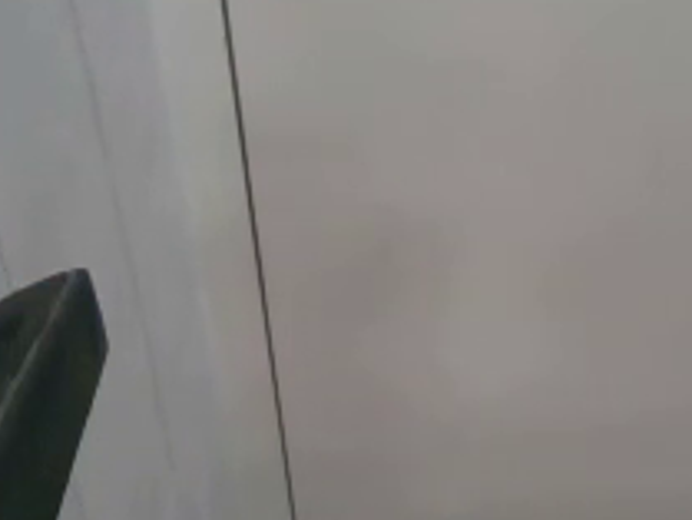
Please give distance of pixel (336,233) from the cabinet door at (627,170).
14.7 cm
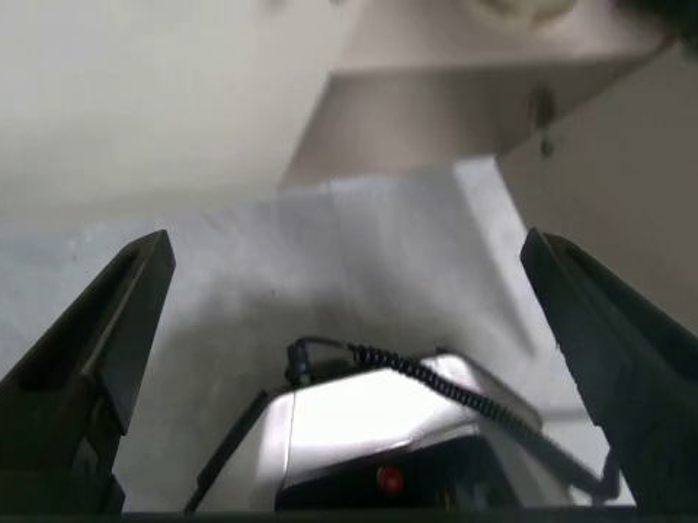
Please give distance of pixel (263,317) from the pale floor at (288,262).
10.0 cm
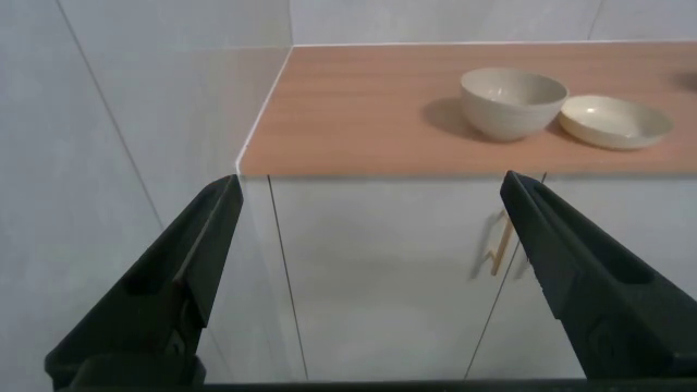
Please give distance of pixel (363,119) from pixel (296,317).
40.7 cm
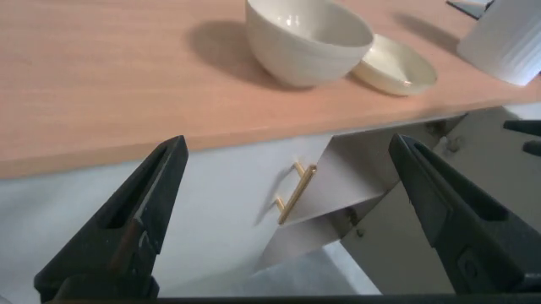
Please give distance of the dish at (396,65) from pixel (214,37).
30.1 cm
